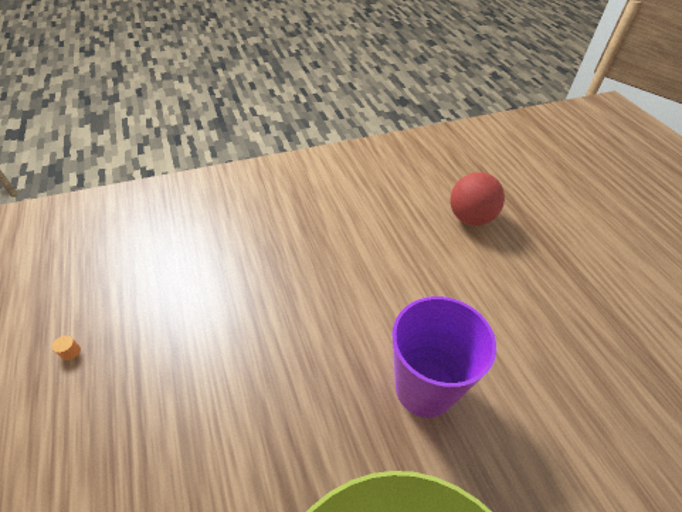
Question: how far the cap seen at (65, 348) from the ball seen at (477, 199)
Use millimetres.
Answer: 461

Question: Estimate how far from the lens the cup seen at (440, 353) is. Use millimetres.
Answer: 399

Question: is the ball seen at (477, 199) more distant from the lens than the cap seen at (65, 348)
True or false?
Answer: True

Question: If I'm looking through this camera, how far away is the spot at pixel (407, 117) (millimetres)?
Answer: 2256

